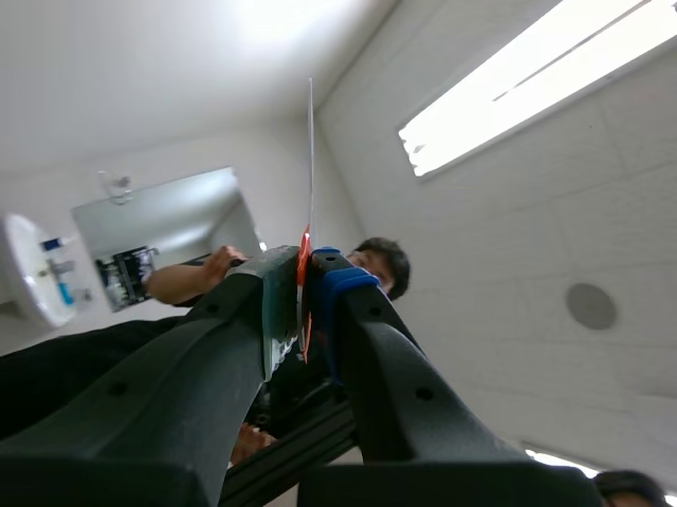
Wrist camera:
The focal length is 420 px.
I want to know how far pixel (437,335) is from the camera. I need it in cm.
248 centimeters
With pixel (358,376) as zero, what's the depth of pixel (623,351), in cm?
142 centimeters
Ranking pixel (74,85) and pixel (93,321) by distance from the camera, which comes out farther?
pixel (93,321)
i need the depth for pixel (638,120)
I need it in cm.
119 centimeters
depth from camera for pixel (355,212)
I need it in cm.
273 centimeters
